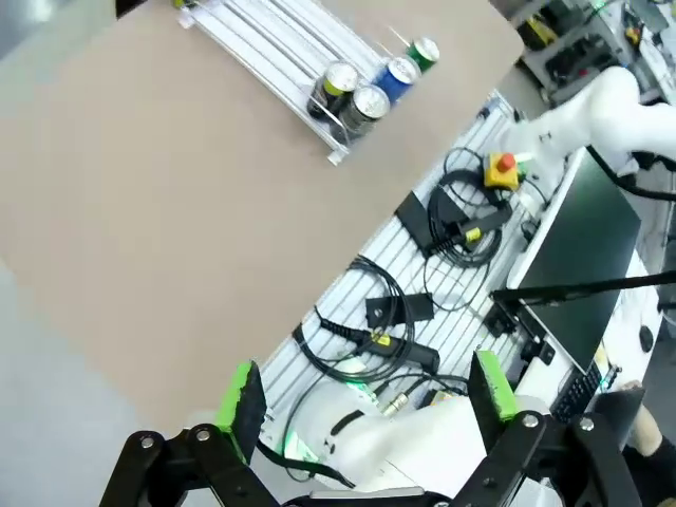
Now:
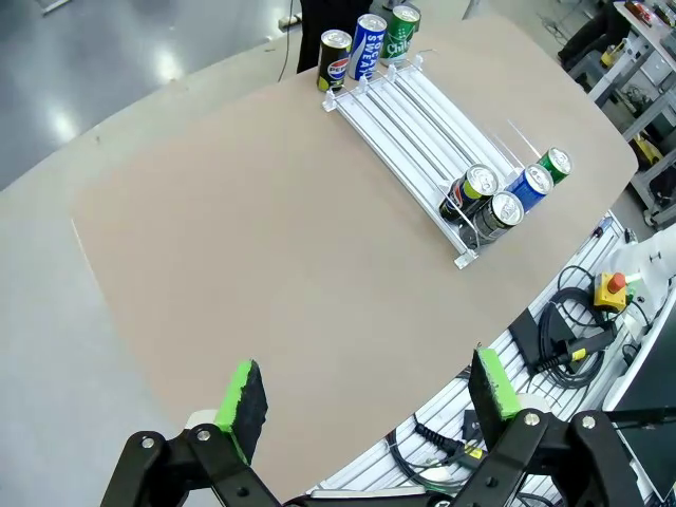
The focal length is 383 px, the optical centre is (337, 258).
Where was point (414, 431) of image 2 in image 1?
[320, 327]
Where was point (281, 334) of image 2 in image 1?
[167, 260]
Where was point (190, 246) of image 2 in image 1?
[68, 195]
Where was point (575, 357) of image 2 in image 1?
[469, 237]
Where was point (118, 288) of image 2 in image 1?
[13, 255]
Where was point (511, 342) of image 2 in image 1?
[401, 228]
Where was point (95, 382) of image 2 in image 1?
[25, 350]
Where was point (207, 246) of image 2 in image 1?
[83, 191]
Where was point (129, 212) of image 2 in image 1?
[7, 177]
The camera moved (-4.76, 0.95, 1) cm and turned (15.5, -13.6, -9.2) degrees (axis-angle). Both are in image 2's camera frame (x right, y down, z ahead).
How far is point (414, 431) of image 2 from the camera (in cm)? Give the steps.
Same point in image 1: (320, 327)
Lens distortion: too large to triangulate
Depth by eye ≈ 63.4 cm
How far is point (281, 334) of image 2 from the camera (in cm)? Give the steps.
Same point in image 1: (167, 260)
Lens distortion: too large to triangulate
Depth by eye ≈ 52.7 cm
